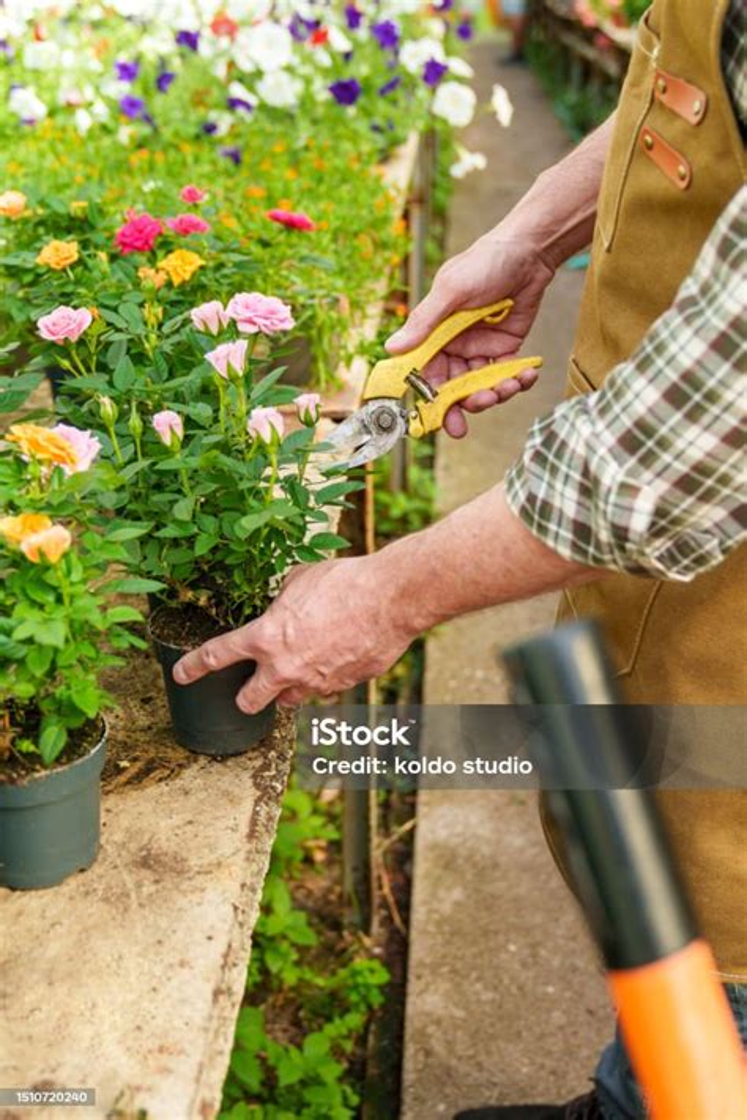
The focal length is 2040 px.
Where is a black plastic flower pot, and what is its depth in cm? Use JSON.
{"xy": [210, 704], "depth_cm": 137.8}
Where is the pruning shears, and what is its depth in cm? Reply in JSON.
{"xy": [427, 399], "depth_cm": 156.3}
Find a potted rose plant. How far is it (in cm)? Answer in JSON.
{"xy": [213, 492], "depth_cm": 142.5}
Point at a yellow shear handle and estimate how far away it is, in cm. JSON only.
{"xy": [427, 350], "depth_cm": 158.8}
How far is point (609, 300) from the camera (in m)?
1.400
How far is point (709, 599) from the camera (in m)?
1.354
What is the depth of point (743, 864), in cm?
141.5
